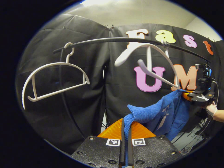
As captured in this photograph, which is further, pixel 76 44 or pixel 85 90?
pixel 85 90

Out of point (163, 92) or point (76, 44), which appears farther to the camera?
point (163, 92)

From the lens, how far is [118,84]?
0.81 m

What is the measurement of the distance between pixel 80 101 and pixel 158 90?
0.73 m

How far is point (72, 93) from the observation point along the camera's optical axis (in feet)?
1.68

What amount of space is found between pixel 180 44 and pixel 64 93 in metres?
1.17

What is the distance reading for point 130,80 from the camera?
74.6 centimetres

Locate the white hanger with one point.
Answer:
(149, 63)

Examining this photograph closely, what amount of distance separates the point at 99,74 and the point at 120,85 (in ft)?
0.85

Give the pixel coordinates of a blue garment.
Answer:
[161,111]

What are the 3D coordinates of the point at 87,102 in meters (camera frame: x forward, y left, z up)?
(0.634, 0.228, -0.183)

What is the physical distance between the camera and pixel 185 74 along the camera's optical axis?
0.44m

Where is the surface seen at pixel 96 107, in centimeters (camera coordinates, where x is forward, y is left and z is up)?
(72.5, 16.3, -26.9)

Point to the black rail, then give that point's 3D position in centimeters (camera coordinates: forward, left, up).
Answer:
[107,40], at (19.4, 2.1, 15.3)

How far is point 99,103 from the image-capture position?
773 mm

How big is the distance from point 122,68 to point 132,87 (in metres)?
0.26

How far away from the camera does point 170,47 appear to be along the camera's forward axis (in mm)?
185

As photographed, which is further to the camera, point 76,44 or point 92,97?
point 92,97

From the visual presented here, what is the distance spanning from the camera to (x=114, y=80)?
82.9 centimetres

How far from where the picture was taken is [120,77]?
796mm
